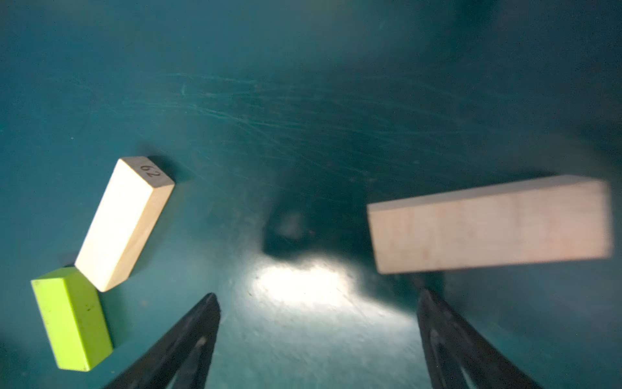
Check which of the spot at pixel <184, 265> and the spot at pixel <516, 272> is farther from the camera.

spot at pixel <184, 265>

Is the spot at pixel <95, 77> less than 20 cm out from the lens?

Yep.

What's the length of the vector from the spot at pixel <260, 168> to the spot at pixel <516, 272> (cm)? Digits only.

12.2

